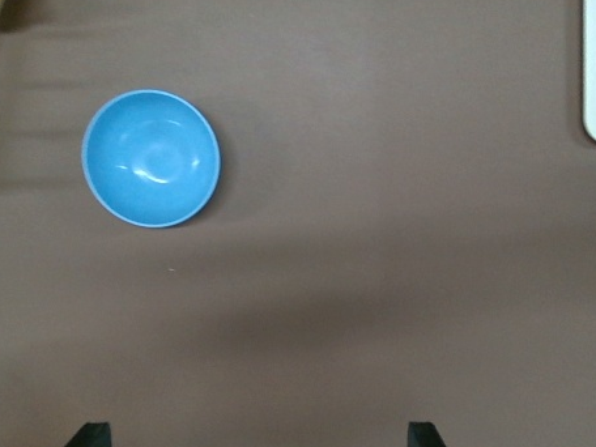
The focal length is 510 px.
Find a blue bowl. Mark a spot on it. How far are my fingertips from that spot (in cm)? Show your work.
Where the fingertips would meet: at (261, 434), depth ~ 16.4 cm
Blue bowl: at (150, 148), depth ~ 53.7 cm
Forward = object depth - fingertip depth = 53.7 - 16.4 = 37.3 cm
Right of the fingertips ~ -14.0 cm
Down from the fingertips ~ -16.2 cm
Straight-line distance = sqrt(forward**2 + right**2 + down**2) = sqrt(37.3**2 + (-14.0)**2 + (-16.2)**2) = 43.0 cm
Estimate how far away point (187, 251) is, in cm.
57.2
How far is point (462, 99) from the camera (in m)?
0.544
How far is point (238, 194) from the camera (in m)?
0.561
